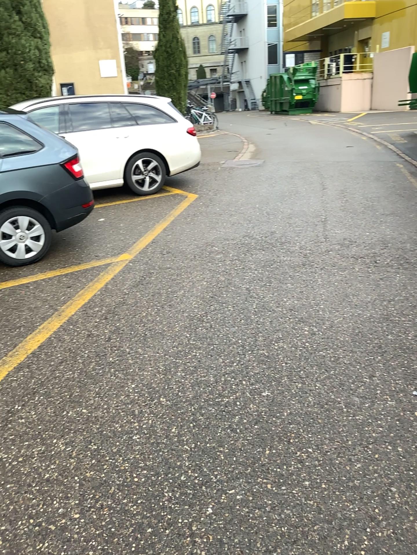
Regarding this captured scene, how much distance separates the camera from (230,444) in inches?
85.0

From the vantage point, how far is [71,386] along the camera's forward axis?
2.65 metres

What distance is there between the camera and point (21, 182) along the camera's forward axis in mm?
4469

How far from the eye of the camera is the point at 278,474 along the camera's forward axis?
6.48ft

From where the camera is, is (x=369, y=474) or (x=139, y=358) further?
(x=139, y=358)

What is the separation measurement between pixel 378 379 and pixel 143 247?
9.82 ft

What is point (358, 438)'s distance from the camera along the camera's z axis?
216cm

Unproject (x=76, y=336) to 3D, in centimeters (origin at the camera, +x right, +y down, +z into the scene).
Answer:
(-92, 45, 321)

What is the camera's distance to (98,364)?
286cm

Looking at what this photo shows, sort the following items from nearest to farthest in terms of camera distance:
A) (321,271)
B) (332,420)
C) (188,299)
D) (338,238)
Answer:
1. (332,420)
2. (188,299)
3. (321,271)
4. (338,238)

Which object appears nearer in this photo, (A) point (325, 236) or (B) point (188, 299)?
(B) point (188, 299)

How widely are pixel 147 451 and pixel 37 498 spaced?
500 millimetres

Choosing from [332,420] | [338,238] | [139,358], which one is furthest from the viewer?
[338,238]

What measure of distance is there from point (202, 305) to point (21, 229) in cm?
205

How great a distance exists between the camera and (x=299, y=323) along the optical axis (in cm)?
323

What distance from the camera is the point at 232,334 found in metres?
3.14

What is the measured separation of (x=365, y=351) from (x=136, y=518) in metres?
1.70

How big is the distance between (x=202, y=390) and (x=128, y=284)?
168 centimetres

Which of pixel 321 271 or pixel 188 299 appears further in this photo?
pixel 321 271

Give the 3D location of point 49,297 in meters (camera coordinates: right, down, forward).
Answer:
(-1.32, 0.21, 3.86)

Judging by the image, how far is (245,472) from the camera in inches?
78.6

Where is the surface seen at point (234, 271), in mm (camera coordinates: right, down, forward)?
(244, -4, 4184)

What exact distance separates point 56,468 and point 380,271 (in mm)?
3024
